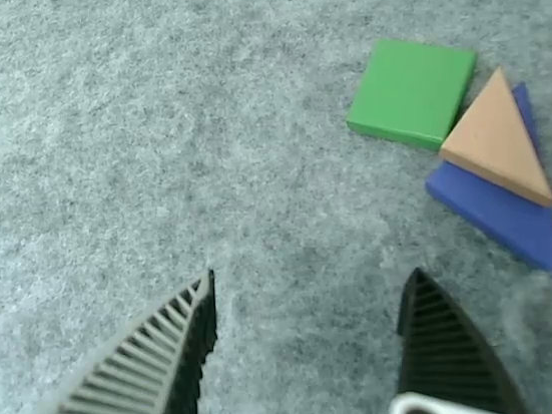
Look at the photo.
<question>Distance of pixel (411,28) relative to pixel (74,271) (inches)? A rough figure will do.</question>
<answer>7 in</answer>
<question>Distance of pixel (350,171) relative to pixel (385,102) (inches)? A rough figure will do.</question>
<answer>1 in</answer>
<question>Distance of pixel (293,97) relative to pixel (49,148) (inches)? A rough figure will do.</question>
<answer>5 in</answer>
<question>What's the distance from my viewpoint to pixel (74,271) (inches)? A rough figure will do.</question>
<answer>7 in</answer>
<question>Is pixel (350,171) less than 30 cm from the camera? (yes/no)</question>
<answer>Yes</answer>
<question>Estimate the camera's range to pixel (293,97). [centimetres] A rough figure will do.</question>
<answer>19 cm</answer>
